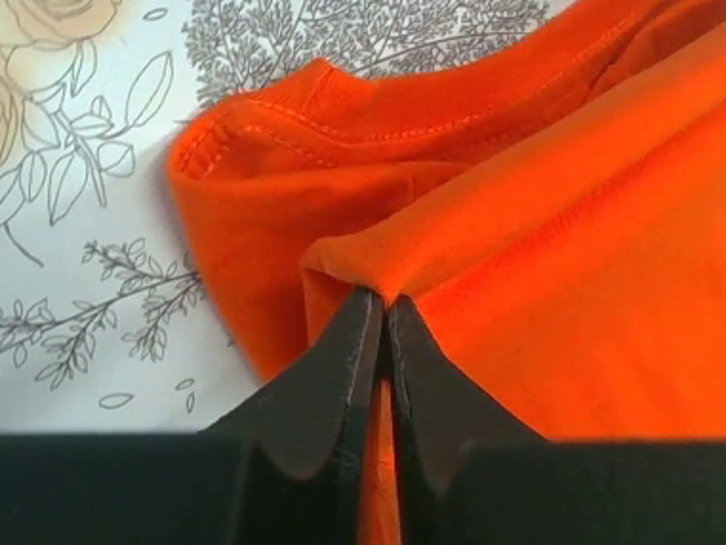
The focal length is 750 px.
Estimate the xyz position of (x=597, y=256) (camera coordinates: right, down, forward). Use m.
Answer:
(0.075, -0.005, 0.235)

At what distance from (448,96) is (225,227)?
0.08 meters

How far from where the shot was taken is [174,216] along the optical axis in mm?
191

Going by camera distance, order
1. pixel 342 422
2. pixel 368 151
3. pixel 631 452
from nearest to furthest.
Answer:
pixel 631 452 < pixel 342 422 < pixel 368 151

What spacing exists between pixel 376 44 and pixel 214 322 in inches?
3.62

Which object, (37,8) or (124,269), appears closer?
(37,8)

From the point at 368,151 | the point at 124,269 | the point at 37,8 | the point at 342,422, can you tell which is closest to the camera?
the point at 342,422

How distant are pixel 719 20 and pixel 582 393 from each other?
148 millimetres

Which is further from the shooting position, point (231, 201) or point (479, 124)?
point (479, 124)

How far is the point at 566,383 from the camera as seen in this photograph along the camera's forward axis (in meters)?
0.26

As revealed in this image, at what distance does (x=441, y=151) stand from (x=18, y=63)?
0.387ft

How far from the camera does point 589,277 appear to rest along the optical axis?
0.24 m

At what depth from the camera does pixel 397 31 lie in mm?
218

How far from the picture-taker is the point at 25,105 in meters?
0.17

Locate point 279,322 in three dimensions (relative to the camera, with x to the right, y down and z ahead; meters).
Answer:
(-0.022, 0.013, 0.203)

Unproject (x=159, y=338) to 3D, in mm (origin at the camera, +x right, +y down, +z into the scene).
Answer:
(-52, 17, 195)

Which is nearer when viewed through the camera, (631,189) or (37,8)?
(37,8)

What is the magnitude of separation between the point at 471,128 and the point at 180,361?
11.0cm

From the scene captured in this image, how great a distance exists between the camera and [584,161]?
186 mm

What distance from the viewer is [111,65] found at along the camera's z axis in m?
0.18

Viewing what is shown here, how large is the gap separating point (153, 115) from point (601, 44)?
0.508ft

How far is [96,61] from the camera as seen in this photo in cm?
17.4

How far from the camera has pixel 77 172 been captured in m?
0.18
